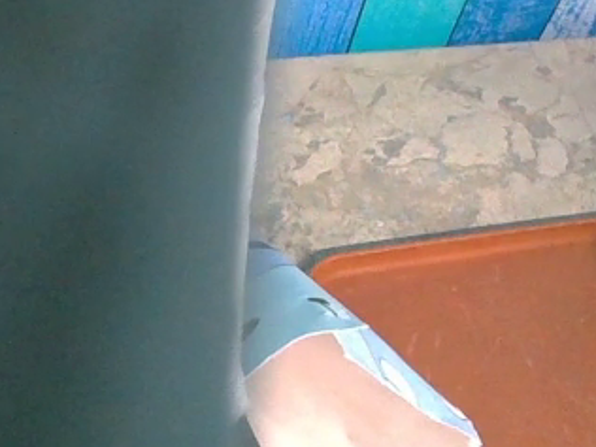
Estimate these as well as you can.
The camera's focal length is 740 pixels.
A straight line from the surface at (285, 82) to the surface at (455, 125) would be 0.128 meters long.
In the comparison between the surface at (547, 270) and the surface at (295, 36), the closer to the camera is the surface at (547, 270).
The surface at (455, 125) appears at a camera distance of 0.554 meters.
